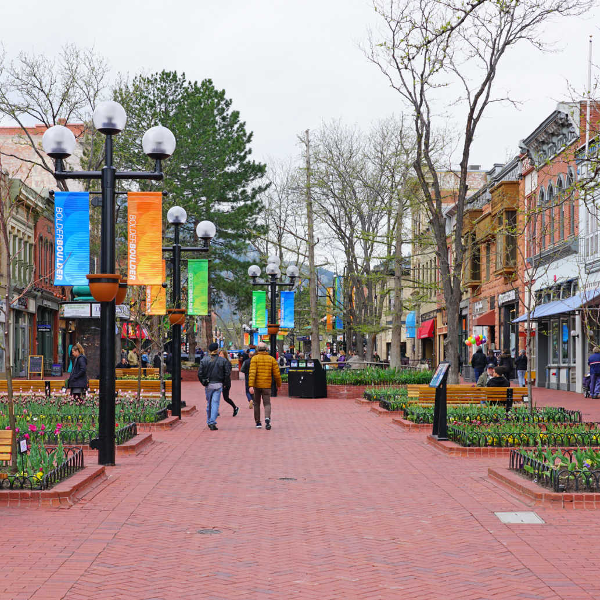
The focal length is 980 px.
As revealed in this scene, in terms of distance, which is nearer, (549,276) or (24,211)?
(549,276)

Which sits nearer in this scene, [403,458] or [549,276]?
[403,458]

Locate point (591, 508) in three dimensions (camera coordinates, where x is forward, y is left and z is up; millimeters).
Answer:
(9721, -2885, -2063)

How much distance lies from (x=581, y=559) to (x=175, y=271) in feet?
51.7

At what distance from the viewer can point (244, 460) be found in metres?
14.2

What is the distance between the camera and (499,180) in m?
47.0

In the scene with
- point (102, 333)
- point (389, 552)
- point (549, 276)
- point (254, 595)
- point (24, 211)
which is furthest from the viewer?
point (24, 211)

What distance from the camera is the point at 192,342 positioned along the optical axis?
53.9 m

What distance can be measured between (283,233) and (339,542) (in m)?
49.4

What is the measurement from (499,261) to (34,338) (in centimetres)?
2652

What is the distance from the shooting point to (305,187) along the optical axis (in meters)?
40.4

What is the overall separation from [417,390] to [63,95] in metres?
23.5

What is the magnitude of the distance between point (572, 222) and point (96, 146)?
71.1ft

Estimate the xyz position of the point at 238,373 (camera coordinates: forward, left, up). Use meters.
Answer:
(49.16, 3.09, -3.70)

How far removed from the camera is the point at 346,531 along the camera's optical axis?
28.8ft

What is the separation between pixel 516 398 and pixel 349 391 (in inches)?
372

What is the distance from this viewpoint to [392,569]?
731 centimetres

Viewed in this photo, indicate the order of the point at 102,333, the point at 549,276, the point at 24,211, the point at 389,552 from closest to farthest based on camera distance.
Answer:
1. the point at 389,552
2. the point at 102,333
3. the point at 549,276
4. the point at 24,211

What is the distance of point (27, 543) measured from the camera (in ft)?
26.1

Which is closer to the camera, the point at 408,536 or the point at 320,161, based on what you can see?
the point at 408,536

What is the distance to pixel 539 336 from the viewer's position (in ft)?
130

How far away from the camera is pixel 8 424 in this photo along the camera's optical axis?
600 inches

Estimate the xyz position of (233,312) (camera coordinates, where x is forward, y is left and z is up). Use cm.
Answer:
(6403, 433, -83)
